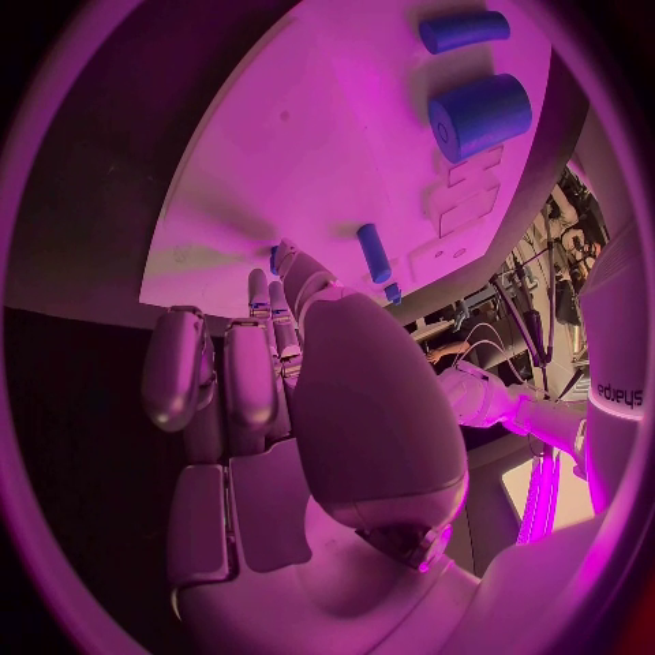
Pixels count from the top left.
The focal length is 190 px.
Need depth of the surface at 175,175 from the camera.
0.071 metres
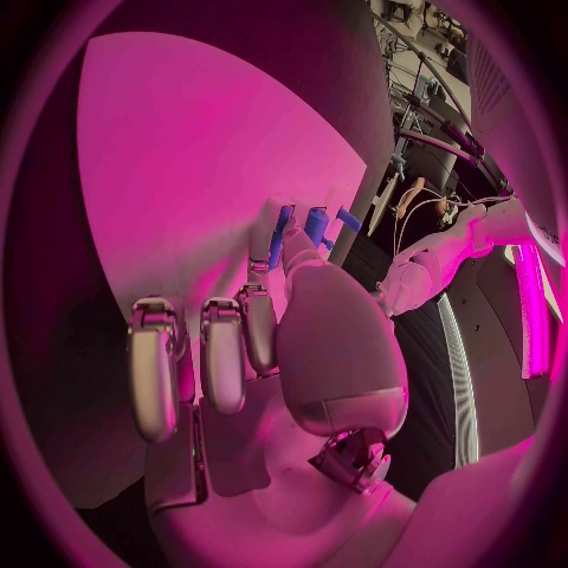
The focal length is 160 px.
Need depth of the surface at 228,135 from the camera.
0.068 metres
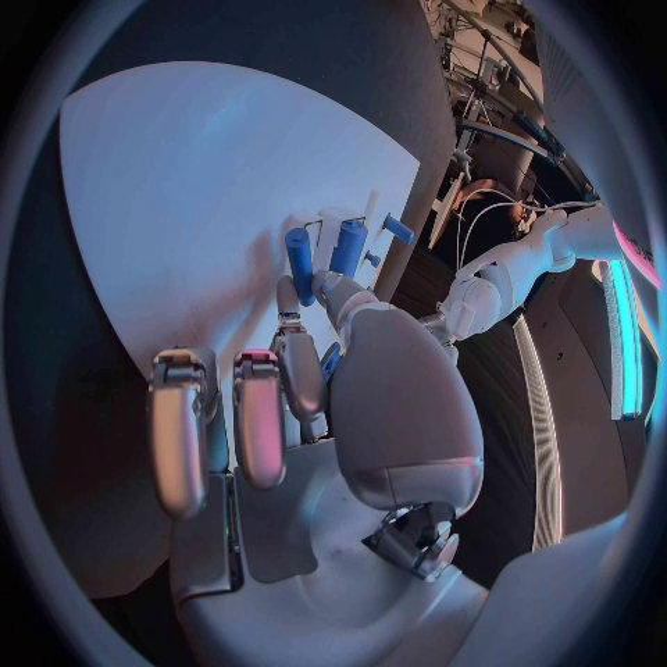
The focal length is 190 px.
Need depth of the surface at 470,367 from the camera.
1.313 metres
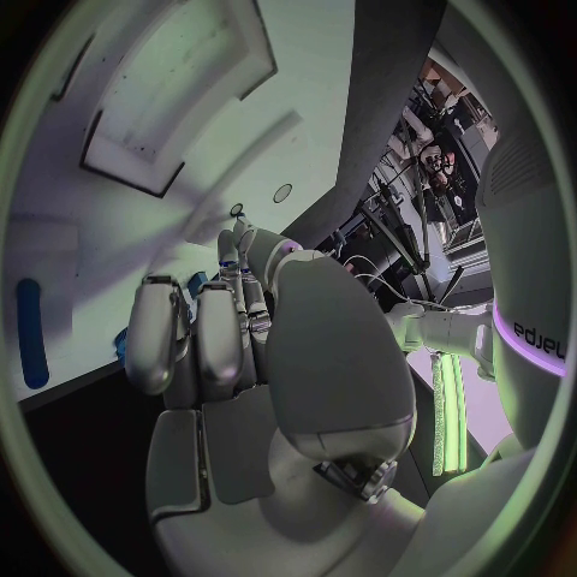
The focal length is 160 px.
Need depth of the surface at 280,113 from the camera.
0.079 metres
